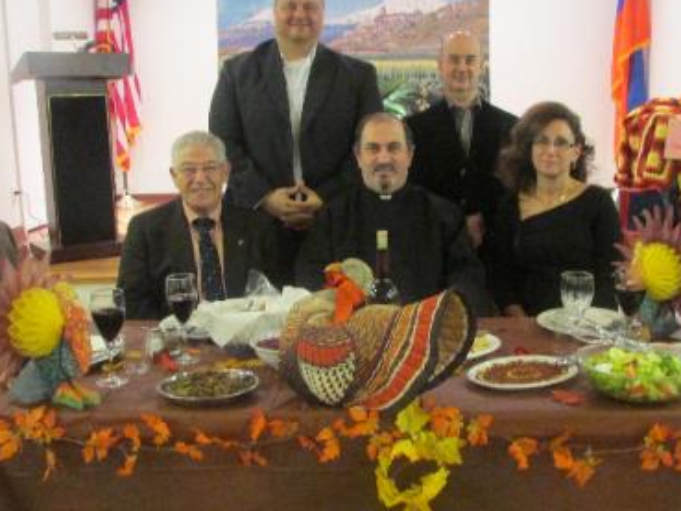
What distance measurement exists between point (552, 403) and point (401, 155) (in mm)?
1261

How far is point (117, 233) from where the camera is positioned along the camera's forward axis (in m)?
4.83

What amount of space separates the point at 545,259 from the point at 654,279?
2.87 feet

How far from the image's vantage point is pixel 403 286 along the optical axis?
2.83 m

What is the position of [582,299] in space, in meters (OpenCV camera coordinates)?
(0.56, 0.10, 2.03)

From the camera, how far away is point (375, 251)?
282 centimetres

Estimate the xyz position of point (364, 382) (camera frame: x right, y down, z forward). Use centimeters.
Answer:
(5, 24, 167)

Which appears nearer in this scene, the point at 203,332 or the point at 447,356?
the point at 447,356

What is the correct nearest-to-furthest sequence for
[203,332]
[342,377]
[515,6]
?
[342,377] < [203,332] < [515,6]

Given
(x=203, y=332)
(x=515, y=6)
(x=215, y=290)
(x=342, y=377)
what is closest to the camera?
(x=342, y=377)

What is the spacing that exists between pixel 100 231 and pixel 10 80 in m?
1.02

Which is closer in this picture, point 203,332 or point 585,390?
point 585,390

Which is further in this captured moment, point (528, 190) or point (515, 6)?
point (515, 6)

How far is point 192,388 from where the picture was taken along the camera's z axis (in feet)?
5.75

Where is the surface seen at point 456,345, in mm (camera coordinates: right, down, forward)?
(220, 171, 1647)

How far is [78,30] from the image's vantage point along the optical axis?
5.91 meters

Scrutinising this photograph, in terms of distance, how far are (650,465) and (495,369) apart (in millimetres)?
365

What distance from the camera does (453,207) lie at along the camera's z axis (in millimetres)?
2891

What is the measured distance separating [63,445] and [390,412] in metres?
0.64

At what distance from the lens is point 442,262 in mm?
2860

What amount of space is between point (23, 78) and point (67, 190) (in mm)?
617

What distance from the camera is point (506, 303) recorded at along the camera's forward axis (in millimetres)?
2958

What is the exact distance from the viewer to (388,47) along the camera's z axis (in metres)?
6.22
